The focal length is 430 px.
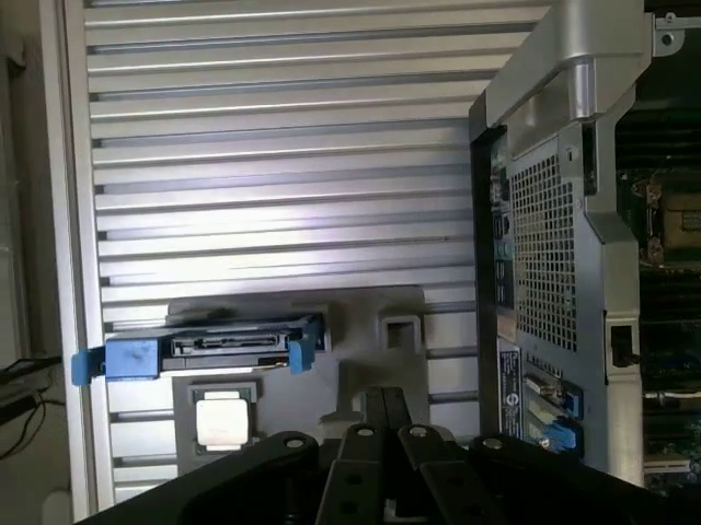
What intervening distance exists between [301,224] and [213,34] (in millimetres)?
182

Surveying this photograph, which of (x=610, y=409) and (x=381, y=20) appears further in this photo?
(x=381, y=20)

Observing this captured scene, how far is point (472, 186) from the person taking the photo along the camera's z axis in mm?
356

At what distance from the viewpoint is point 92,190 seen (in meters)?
0.371

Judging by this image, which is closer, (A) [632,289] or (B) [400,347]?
(A) [632,289]

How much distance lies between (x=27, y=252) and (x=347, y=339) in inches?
48.40

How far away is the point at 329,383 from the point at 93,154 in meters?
0.284

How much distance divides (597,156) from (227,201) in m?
0.277

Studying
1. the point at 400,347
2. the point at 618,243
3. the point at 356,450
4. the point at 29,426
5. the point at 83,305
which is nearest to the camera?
the point at 356,450

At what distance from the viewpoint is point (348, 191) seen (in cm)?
36.9

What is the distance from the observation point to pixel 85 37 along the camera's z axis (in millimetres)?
371

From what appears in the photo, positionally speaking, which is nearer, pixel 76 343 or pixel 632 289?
pixel 632 289

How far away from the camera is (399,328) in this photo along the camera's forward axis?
346 mm

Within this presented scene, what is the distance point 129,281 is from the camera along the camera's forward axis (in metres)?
0.372

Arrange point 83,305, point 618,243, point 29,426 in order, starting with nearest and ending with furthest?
point 618,243
point 83,305
point 29,426

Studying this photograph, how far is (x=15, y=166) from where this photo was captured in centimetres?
120.0

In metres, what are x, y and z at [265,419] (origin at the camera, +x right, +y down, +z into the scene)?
(-0.071, 0.129, 0.365)

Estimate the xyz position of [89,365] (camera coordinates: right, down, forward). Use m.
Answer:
(-0.127, 0.048, 0.208)

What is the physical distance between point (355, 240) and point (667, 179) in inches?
10.30

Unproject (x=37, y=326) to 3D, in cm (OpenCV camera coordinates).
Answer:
(-87.7, 16.6, 119.9)

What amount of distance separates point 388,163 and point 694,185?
9.93 inches

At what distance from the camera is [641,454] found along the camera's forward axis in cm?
20.2

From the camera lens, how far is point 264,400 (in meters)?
0.365
